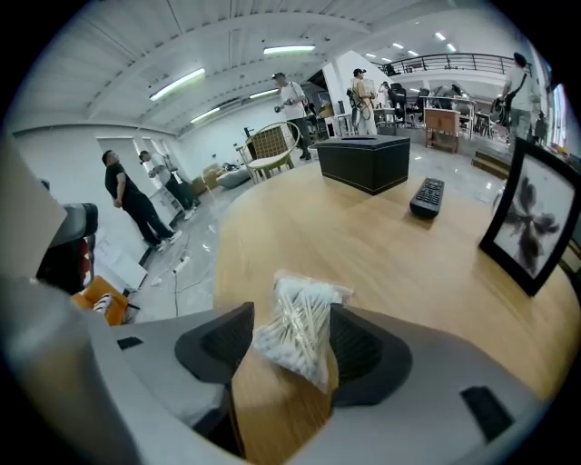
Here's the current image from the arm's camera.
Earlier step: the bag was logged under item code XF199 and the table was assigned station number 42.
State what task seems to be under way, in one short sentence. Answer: The gripper seems to be picking up or placing a small bag of cotton swabs.
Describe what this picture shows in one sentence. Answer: A wide-angle view from a gripper shows a bag of cotton swabs between its dark jaws at a wooden table with a black box, a remote control and a framed picture, while several people stand in a large white room behind.
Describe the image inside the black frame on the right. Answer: A dark, flower-like shape on a pale background
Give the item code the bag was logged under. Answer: XF199
Tell me the distance from the viewpoint to the worktop near (390, 255). Roughly is fine. Answer: 154 mm
The surface at (359, 265) — depth? Roughly is fine. Answer: 160 mm
